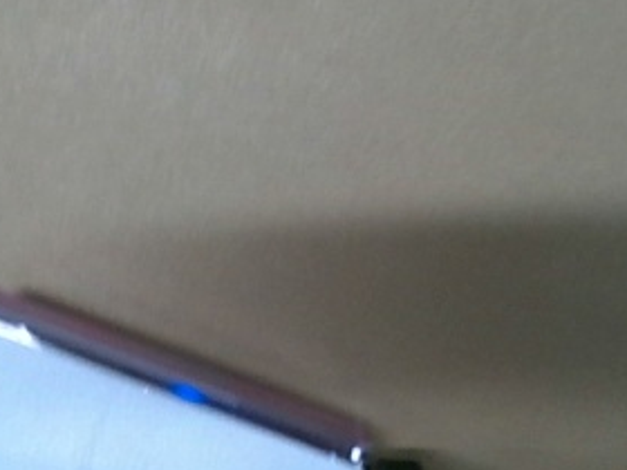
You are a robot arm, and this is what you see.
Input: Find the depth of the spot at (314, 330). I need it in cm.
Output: About 15.8cm from the camera.
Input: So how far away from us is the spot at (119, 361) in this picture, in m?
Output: 0.147m from the camera.
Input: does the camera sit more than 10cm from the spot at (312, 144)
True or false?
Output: True.
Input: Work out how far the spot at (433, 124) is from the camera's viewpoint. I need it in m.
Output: Depth: 0.154m.
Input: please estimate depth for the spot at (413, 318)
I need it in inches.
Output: Maybe 6.2in.
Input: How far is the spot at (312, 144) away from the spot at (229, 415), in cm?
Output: About 4.9cm apart.
